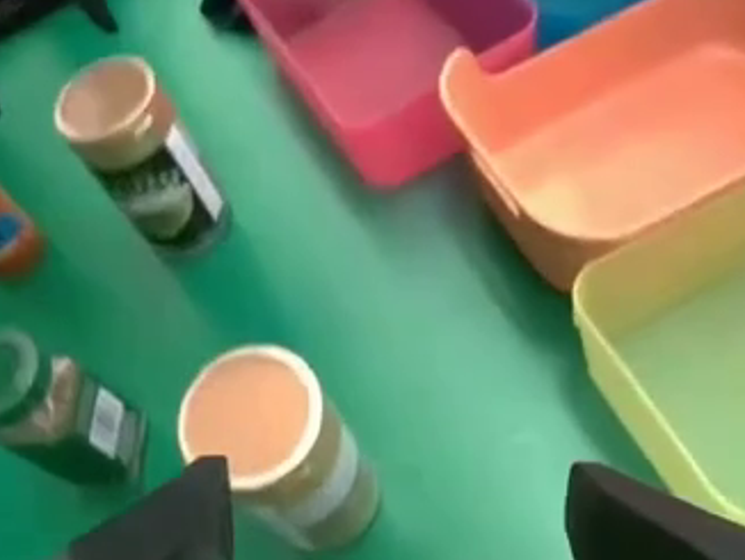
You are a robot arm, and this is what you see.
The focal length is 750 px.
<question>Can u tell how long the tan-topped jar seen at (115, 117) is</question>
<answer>It's 12cm long.</answer>
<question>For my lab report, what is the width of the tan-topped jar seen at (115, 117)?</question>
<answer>Somewhere near 5cm.</answer>
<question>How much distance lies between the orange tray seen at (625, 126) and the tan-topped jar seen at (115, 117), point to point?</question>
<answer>28cm</answer>
